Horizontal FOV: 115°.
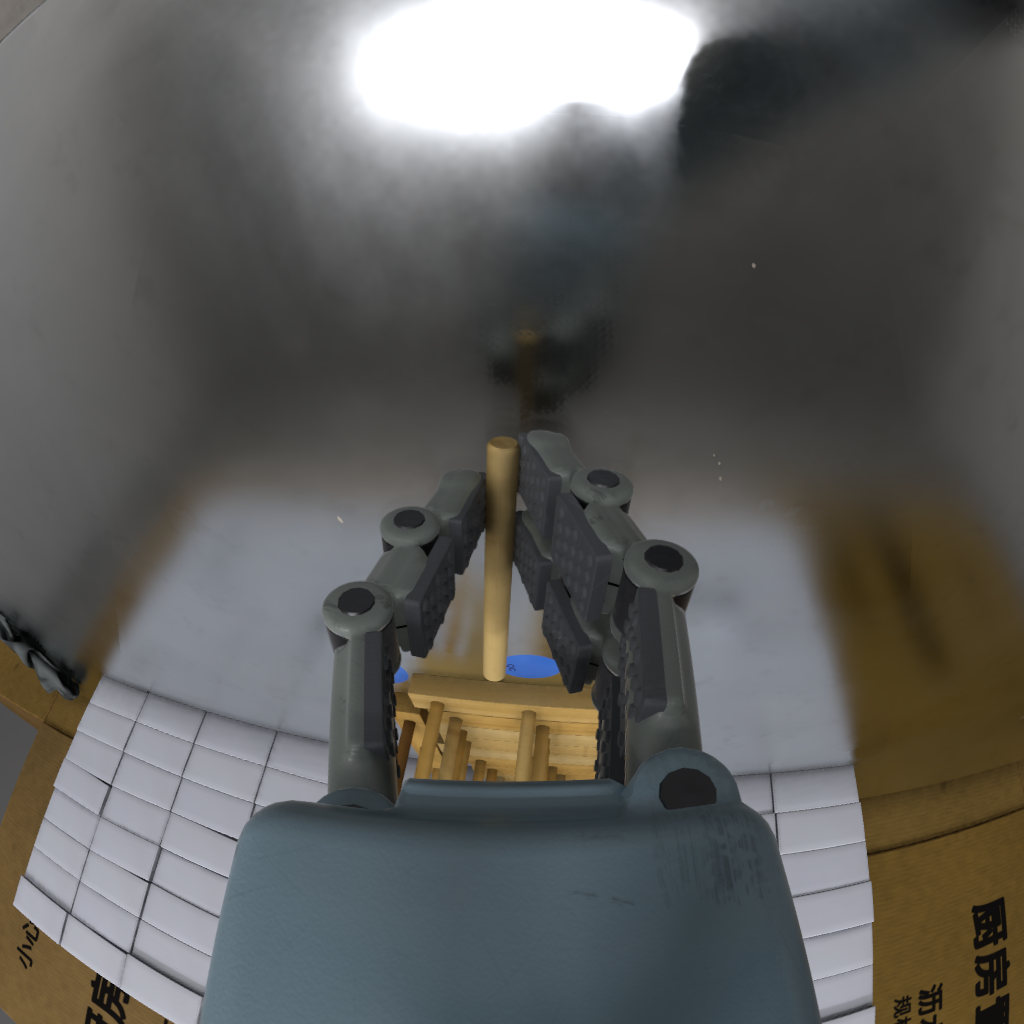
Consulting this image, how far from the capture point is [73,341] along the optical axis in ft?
0.535

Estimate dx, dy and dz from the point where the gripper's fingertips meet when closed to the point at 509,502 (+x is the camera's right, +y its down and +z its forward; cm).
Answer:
(0.2, -0.2, -0.2)

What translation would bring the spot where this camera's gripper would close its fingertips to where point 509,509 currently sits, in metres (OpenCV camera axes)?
(0.002, 0.000, 0.000)

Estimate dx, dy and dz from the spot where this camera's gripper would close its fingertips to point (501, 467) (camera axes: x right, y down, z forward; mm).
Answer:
(0, -12, -9)

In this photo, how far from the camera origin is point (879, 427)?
0.506 ft

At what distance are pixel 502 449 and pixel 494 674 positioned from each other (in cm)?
9.4

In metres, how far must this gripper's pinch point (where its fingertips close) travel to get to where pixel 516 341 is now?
0.054

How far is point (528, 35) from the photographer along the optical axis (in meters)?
0.089

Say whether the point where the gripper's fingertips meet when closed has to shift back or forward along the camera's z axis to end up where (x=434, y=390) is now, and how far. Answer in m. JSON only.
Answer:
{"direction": "forward", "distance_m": 0.025}

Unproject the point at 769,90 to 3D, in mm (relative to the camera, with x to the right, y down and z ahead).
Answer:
(67, -110, 88)

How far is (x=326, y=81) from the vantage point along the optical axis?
0.324 ft

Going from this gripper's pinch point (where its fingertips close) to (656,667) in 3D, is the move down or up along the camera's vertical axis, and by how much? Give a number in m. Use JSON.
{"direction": "down", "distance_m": 0.024}

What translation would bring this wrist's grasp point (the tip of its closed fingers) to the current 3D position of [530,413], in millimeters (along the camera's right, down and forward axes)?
(9, -34, 27)

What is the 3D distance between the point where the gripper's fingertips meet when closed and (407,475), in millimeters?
68

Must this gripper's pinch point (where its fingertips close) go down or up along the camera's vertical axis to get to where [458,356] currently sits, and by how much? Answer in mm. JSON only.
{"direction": "up", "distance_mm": 50}

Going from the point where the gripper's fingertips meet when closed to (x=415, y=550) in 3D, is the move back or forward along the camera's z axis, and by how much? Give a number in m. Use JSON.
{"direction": "back", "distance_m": 0.031}

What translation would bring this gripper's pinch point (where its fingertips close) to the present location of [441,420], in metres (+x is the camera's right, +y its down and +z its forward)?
(-0.022, -0.033, 0.033)

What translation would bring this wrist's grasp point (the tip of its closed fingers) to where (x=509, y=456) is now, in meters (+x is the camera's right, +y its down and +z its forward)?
(0.002, -0.015, -0.010)
